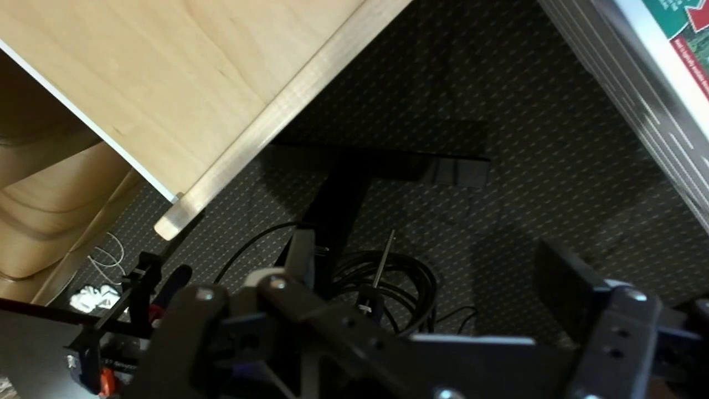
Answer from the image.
What's the straight distance from point column 468, row 364 over to point column 361, row 347?
(A) 1.6 inches (B) 1.0 inches
B
What's the straight distance from point column 504, row 257 over to point column 447, row 267?
(A) 27.5 inches (B) 6.1 inches (C) 13.0 inches
B
What's the straight distance from point column 237, row 229 over to point column 494, row 256?
(A) 63.4 inches (B) 30.7 inches (C) 271.1 inches (D) 131.1 inches
B
What's the depth of point column 237, row 229 in this frame?
(A) 51.0 inches (B) 30.2 inches
A
How far is point column 447, row 267 from me, looking through this camera?
(A) 24.5 inches (B) 45.2 inches
B
Of the two, point column 494, row 256 and point column 468, row 364, which is closest to the camera?
(A) point column 468, row 364 (B) point column 494, row 256
A
Find the distance between point column 44, row 339 and the camera.
(A) 8.5 inches (B) 71.5 inches (C) 17.3 inches (D) 35.2 inches
C
